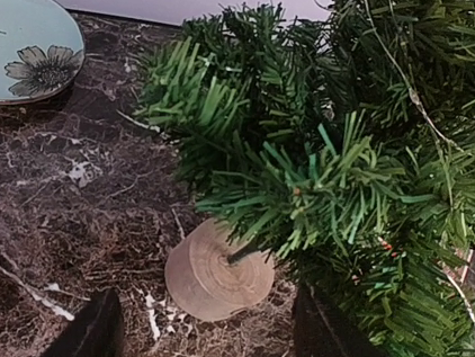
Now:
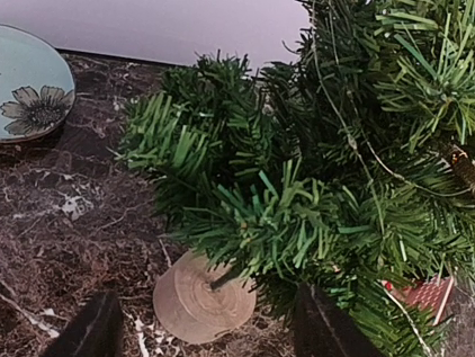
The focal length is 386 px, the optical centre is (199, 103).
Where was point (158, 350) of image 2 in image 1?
[169, 328]
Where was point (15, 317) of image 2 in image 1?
[17, 292]
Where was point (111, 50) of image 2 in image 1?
[123, 10]
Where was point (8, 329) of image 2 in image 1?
[9, 306]
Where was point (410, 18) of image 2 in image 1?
out of view
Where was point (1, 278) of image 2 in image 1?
[3, 250]
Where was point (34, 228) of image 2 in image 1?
[38, 195]
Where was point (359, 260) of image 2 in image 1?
[409, 235]
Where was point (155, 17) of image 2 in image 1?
out of view
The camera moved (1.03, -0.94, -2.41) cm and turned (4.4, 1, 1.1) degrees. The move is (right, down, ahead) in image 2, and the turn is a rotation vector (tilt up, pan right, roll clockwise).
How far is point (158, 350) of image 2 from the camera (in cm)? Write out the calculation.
In image 1: (169, 328)
Lens distortion: too large to triangulate
Depth ≈ 28.3 cm
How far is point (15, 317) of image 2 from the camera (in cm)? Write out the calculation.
In image 1: (17, 292)
Lens distortion: too large to triangulate
Depth ≈ 24.7 cm
